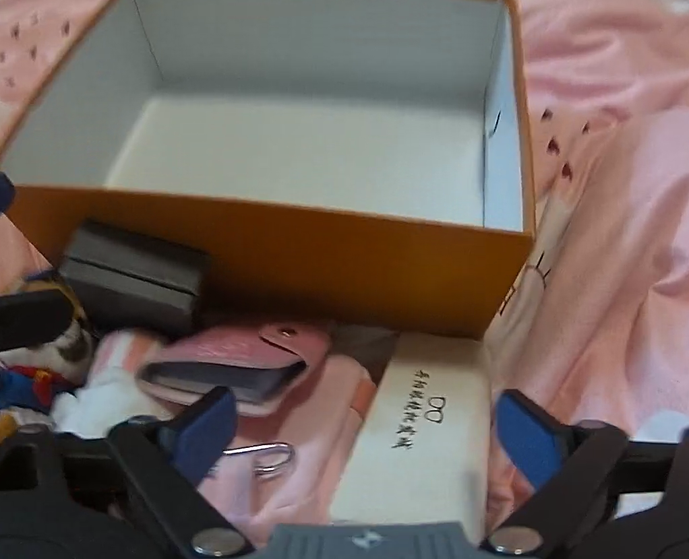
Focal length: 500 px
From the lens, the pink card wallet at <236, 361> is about 20.9 centimeters away.
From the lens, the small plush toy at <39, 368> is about 21.4 centimeters away.
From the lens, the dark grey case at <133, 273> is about 21.6 centimeters away.
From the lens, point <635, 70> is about 35.0 centimeters away.
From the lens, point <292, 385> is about 21.2 centimeters away.
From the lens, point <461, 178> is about 32.3 centimeters away.
